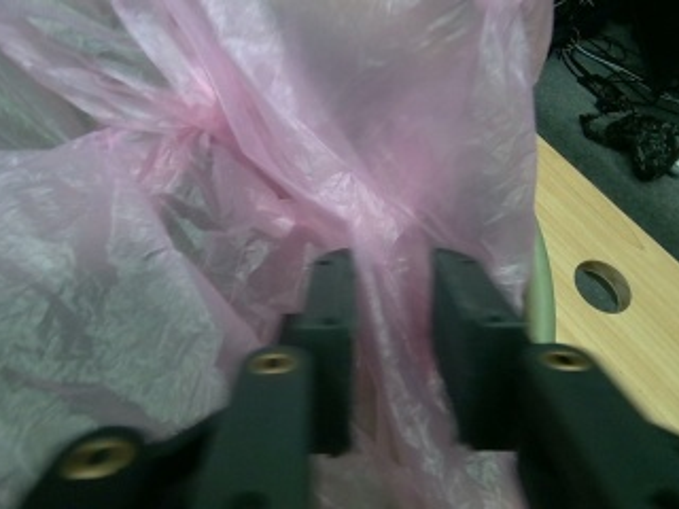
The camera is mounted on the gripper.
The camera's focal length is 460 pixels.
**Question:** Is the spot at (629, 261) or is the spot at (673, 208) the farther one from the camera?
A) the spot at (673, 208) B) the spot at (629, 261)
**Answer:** A

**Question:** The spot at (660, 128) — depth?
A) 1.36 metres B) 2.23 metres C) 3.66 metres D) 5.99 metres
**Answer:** A

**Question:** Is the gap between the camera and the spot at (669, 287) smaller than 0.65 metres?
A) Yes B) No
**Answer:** A

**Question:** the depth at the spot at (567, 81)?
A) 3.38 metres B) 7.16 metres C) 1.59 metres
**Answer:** C

